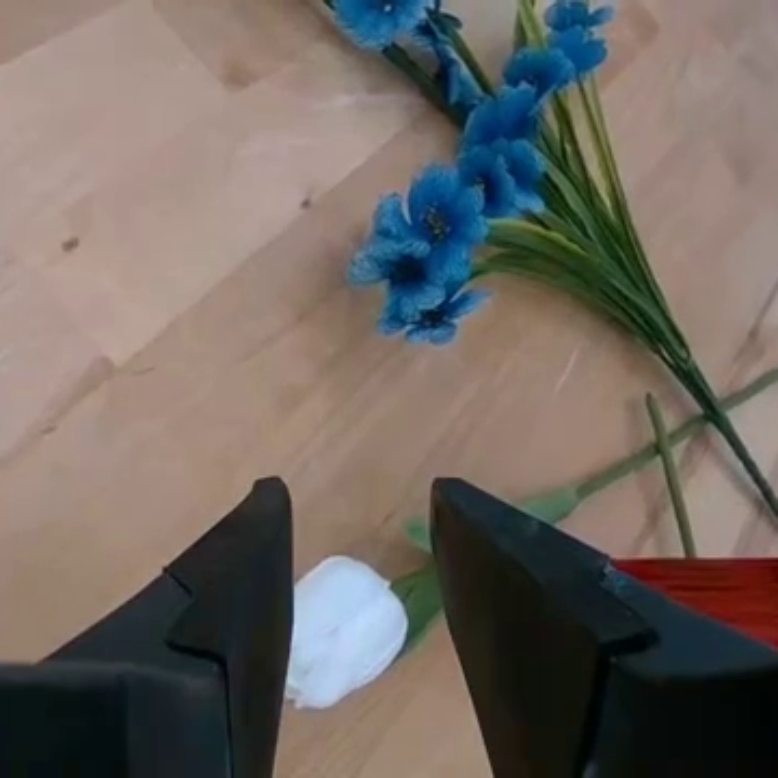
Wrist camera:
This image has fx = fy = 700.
- left or right: gripper position relative to the bloom seen at x=539, y=68 in the image?
- left
- The bloom seen at x=539, y=68: which way does the white tulip seen at x=346, y=608 have to move to get there, right or left?
- right
- When the bloom seen at x=539, y=68 is moved to the white tulip seen at x=346, y=608, is the motion up or down in the image?
- down
- The white tulip seen at x=346, y=608 is fixed in place; which horizontal direction should the stem seen at x=655, y=411 be shifted to reach it?
- left
